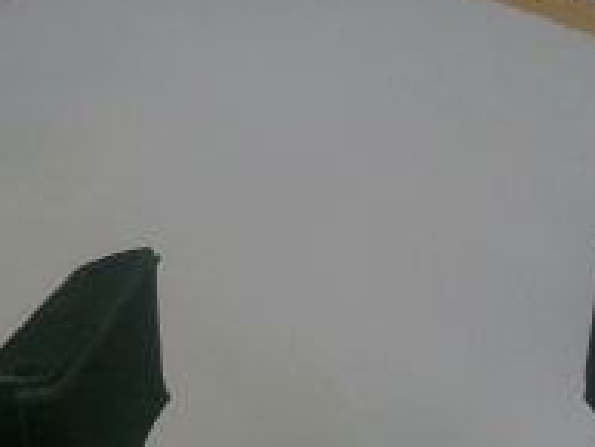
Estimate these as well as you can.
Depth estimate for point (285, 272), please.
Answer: That's 0.306 m.
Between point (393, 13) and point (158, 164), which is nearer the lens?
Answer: The nearer one is point (158, 164).
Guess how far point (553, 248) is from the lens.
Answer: The camera is 0.310 m from point (553, 248).
